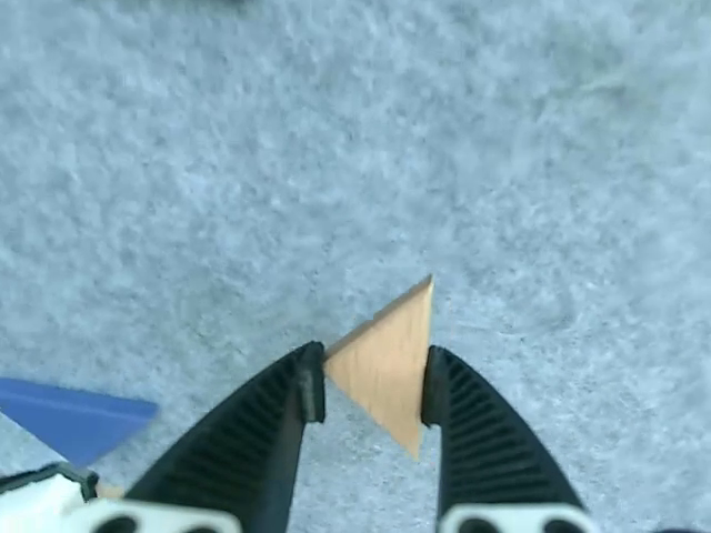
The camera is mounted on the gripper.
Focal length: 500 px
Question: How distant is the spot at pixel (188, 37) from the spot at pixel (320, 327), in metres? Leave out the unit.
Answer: 0.089

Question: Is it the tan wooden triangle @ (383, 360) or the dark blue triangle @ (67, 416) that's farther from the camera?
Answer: dark blue triangle

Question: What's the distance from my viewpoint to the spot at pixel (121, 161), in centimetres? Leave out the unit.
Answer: 14.0

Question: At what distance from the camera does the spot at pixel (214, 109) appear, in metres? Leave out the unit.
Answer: 0.131

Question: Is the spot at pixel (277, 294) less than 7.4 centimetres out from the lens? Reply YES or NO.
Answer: NO.

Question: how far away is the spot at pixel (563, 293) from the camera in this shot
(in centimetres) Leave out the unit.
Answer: 14.6

